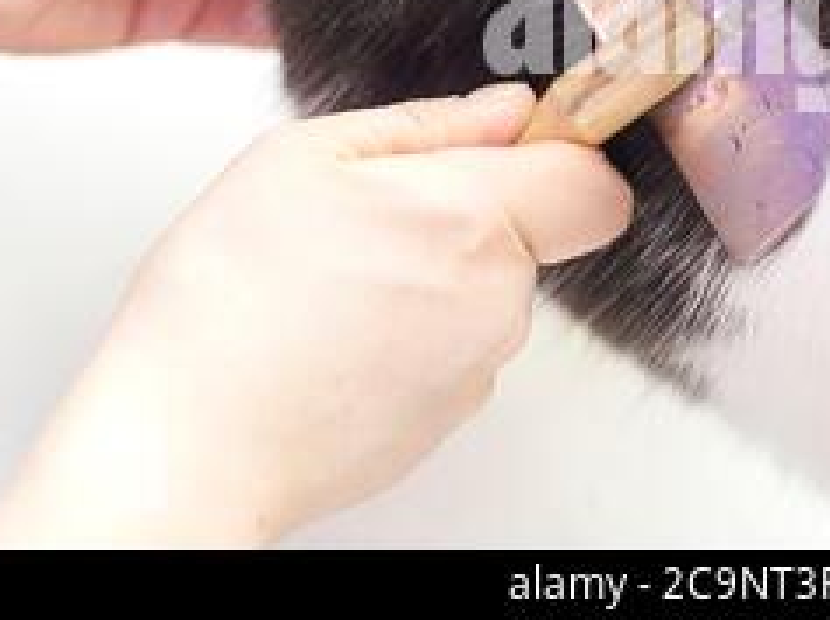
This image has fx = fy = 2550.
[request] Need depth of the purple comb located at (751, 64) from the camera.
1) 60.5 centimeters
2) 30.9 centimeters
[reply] 1
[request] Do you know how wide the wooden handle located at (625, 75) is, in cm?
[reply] 1.9 centimeters
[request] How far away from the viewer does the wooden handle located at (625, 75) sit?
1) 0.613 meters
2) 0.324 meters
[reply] 1
